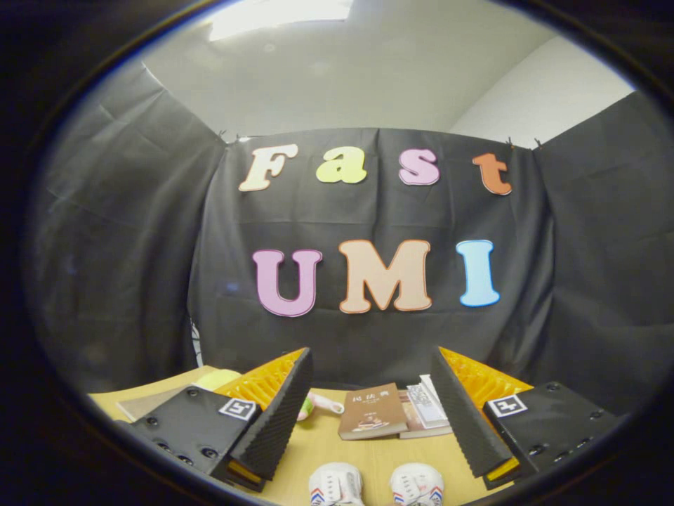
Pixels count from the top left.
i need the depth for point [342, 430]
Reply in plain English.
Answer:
39.0 cm.
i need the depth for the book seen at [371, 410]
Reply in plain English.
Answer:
46.8 cm.
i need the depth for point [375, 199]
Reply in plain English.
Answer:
100.7 cm.
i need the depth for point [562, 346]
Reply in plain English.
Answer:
50.5 cm.
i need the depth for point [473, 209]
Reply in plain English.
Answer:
90.7 cm.
